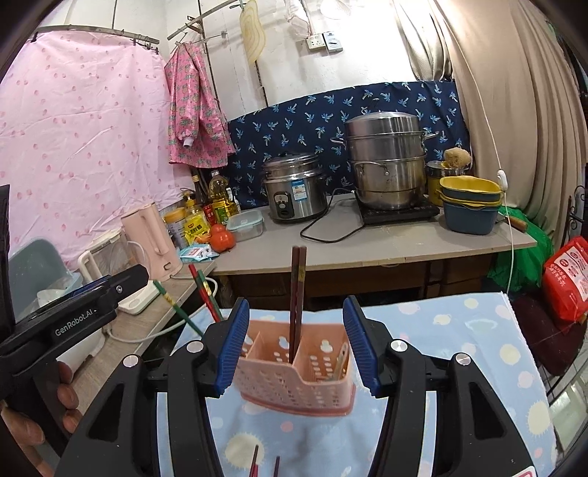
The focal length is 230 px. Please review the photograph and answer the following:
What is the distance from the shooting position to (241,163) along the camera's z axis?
1153 mm

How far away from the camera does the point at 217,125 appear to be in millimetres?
954

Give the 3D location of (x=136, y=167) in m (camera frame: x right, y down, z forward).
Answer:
(-0.705, -0.352, 0.785)

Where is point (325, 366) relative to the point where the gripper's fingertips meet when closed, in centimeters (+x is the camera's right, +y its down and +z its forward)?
(4.1, 13.6, 16.5)

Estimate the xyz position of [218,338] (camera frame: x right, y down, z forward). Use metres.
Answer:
(-0.031, 0.037, 0.083)

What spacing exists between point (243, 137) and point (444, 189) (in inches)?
38.07

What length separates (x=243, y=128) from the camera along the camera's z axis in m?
1.042

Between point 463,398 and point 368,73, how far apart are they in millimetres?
1292

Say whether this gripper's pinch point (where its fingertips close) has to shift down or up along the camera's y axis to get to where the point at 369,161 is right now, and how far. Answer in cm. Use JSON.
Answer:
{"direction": "up", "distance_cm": 31.0}

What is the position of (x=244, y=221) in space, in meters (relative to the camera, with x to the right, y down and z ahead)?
(-0.203, -0.102, 0.884)

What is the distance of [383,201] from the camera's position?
2.365 ft

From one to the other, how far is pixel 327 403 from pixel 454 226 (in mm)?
629

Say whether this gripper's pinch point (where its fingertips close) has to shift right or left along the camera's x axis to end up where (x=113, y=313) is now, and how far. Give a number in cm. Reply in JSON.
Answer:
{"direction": "left", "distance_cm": 10.4}

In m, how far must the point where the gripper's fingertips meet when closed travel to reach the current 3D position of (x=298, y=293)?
0.131

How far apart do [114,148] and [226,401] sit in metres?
0.972

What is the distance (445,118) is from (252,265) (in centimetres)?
102.4

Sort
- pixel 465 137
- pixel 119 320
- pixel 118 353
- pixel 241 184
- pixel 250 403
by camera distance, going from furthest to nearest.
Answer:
pixel 241 184 → pixel 465 137 → pixel 119 320 → pixel 118 353 → pixel 250 403

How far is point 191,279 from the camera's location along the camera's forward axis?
2.043 ft

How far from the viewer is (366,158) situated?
0.672 m

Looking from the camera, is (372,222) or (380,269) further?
(372,222)

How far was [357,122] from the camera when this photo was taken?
2.087 ft

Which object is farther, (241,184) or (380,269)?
(241,184)

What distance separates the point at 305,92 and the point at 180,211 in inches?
33.66

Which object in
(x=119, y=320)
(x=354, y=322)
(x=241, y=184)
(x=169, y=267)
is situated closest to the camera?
(x=354, y=322)

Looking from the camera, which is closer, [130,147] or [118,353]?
[118,353]

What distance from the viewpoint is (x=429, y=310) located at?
0.393m

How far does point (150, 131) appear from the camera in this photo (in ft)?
2.756
